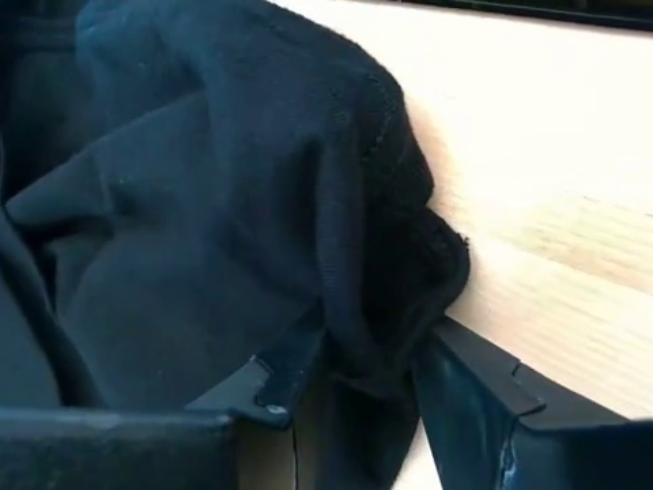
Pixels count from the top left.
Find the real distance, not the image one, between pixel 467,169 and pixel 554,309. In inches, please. I get 1.4 in.
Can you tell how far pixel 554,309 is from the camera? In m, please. Depth: 0.095 m.
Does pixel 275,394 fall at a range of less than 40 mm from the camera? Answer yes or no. no
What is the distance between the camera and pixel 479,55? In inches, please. Somewhere near 4.1 in.
